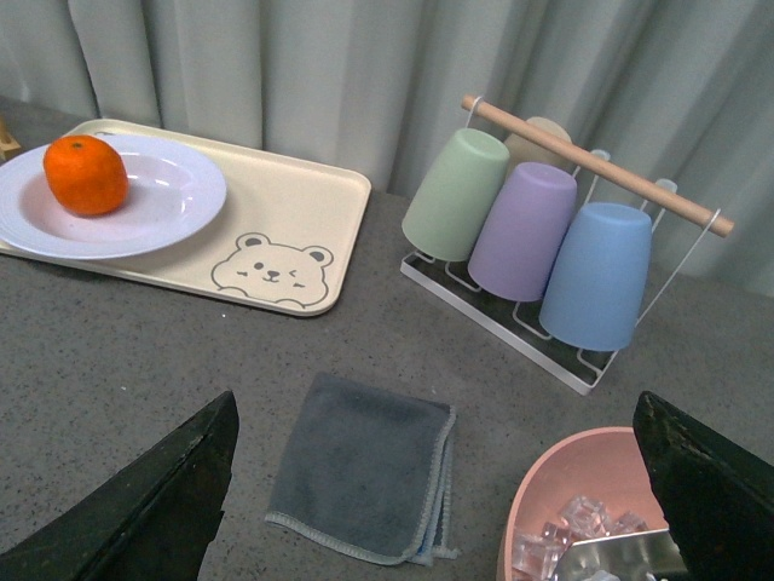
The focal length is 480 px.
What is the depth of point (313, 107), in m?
0.591
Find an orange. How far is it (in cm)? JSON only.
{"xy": [85, 170], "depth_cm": 46.7}
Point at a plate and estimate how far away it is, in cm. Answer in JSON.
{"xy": [175, 196], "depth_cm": 55.5}
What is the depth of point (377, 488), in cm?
34.0
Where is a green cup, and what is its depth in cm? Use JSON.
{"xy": [455, 196], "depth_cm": 42.4}
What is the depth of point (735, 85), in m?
0.531
